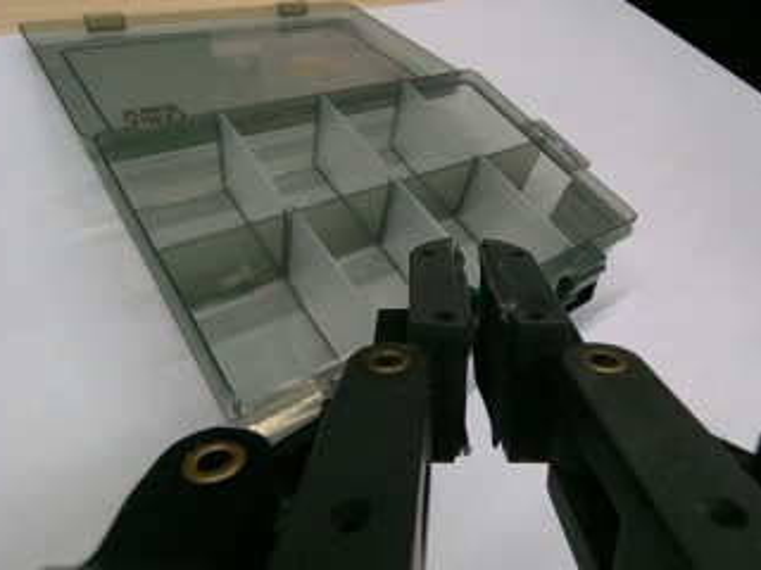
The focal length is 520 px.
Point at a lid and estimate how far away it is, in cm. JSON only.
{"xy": [143, 70], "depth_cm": 27.1}
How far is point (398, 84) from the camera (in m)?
0.269
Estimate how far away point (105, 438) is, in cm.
16.6
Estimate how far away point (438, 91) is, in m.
0.288
